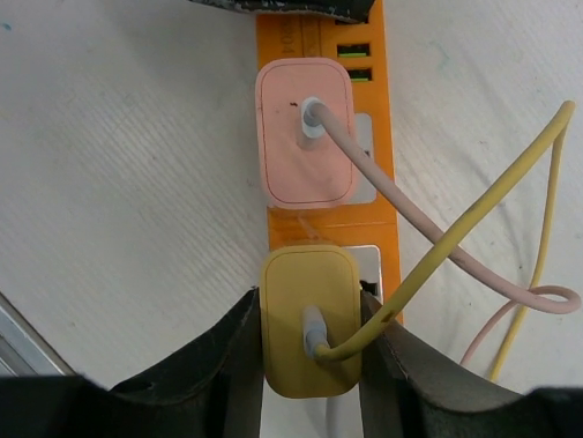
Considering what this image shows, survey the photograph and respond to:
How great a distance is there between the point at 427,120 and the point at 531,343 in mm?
121

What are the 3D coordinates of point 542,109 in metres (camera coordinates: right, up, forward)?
(0.116, 0.051, 0.206)

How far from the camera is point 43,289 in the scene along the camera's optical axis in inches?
8.58

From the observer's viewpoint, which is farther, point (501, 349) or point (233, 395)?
point (501, 349)

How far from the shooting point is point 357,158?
0.367 ft

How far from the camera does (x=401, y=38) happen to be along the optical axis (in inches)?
8.10

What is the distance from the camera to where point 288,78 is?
126 millimetres

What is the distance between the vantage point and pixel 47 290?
0.715 feet

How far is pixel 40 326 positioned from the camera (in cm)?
21.9

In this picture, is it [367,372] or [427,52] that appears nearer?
[367,372]

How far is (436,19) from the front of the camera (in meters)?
0.205

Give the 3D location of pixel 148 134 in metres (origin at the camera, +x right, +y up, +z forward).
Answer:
(-0.065, 0.038, 0.212)

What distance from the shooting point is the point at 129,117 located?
8.32 inches

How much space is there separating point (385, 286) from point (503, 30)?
0.433 ft

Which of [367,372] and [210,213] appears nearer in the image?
[367,372]

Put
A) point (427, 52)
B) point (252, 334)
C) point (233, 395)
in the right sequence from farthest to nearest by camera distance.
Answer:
point (427, 52) → point (252, 334) → point (233, 395)

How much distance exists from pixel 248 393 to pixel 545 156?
179mm

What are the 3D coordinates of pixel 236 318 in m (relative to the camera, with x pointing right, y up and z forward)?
(-0.014, -0.025, 0.115)

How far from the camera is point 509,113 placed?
0.207 metres

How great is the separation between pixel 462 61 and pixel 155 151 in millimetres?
145

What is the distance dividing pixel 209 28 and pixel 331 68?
4.03 inches

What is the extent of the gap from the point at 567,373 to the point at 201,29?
9.46 inches

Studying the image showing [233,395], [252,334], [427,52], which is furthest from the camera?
[427,52]
